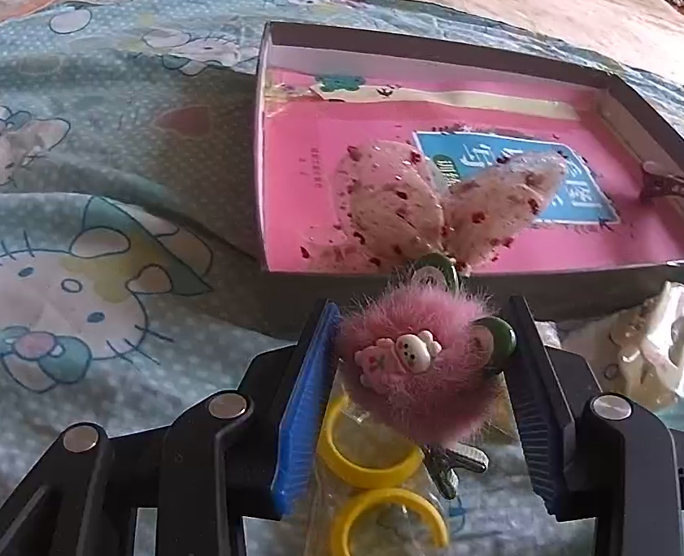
In this image, the depth of pixel column 599, row 423 is roughly 7.2 centimetres.
From the lens, pixel column 484, row 32 is about 45.9 centimetres away.
Judging by eye, pixel column 90, row 44 is 32.3 centimetres from the camera.
Between pixel column 567, row 304 and pixel column 224, row 408, the more distant from the lens is pixel column 567, row 304.
As the crow flies, pixel column 567, row 304 to pixel column 224, row 408 is 16.9 centimetres.
